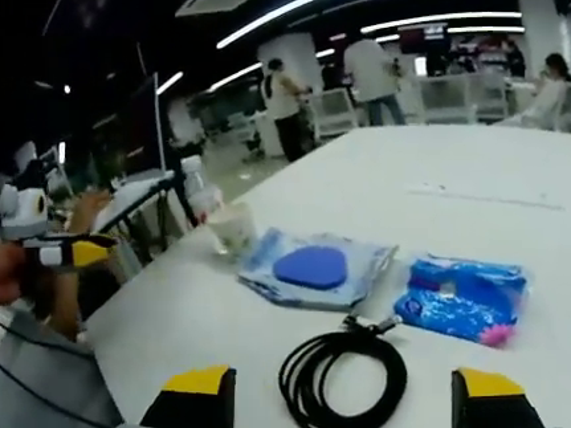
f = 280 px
Determine whether the pouch located at (315, 268) or the spot at pixel (206, 100) is closer to the camera. The pouch located at (315, 268) is nearer the lens.
how far is it the spot at pixel (349, 245) to the thin strip located at (482, 196) Just about 26.5cm.
Can you tell me which is farther away, the thin strip located at (482, 196) or the spot at pixel (411, 406)? the thin strip located at (482, 196)
Where along the depth axis is the spot at pixel (255, 78), counting from the camera? The camera is 437.3cm from the spot at pixel (255, 78).
What's the camera's distance to the spot at pixel (474, 20)? It's about 349.1cm away.
Give me the depth of the spot at pixel (349, 245). That's 38.2cm.
Report the depth value at the spot at pixel (223, 220). Looks like 45.4cm.
